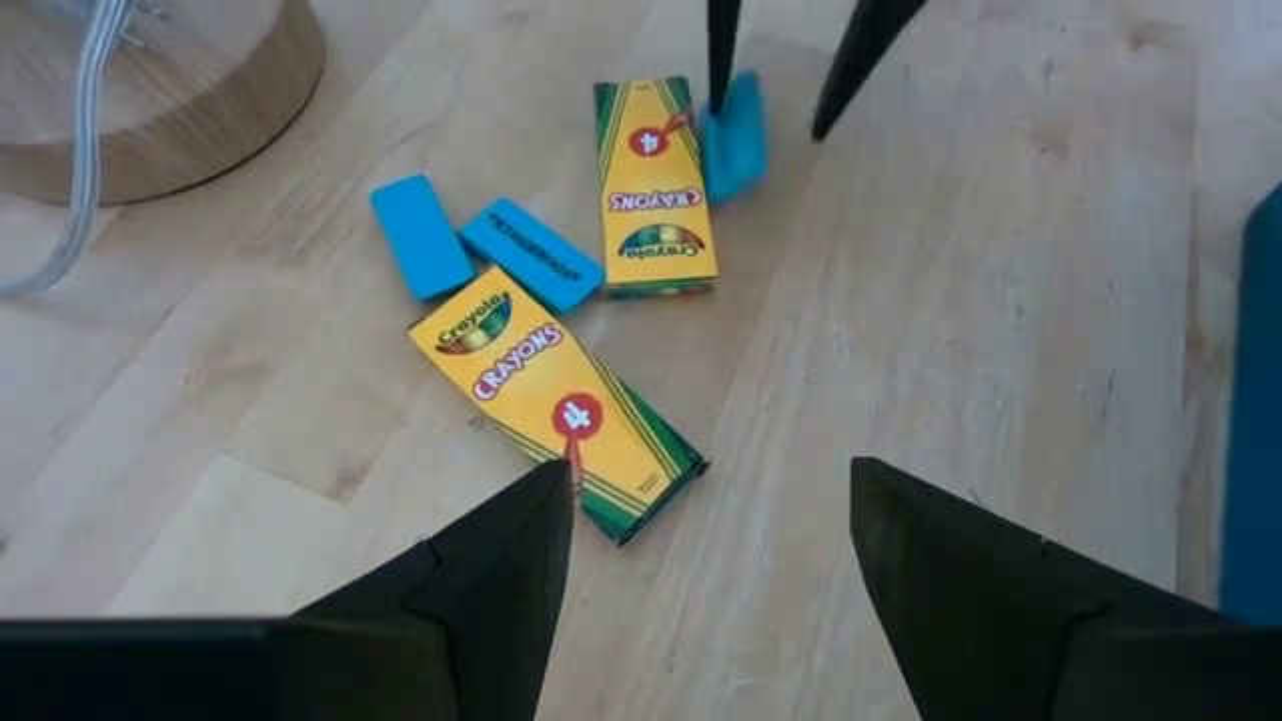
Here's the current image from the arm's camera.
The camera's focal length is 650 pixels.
A grasp on the yellow crayon box seen at [571, 417] requires a jaw opening of about 35mm.
The image puts the light-blue block seen at [433, 261] at a depth of 220mm.
Measured across, the light-blue block seen at [433, 261] comes to 22mm.
In camera coordinates, the yellow crayon box seen at [571, 417] has a depth of 192mm.
